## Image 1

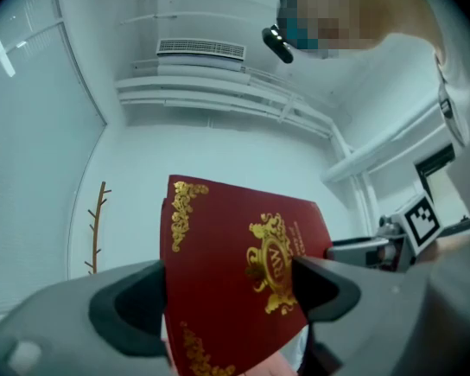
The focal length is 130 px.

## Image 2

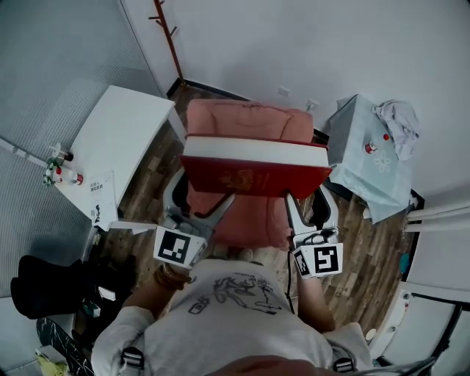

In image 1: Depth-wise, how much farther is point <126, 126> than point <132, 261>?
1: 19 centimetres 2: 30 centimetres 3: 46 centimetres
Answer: 3
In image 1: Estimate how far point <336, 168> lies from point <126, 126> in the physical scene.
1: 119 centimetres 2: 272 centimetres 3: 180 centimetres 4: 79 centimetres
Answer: 2
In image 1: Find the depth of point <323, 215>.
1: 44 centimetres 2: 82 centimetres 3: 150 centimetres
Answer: 3
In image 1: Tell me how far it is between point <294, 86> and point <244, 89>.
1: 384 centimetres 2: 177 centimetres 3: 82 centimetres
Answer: 3
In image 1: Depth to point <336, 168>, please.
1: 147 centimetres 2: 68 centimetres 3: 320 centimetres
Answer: 1
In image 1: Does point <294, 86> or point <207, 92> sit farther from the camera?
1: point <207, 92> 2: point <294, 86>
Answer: 2
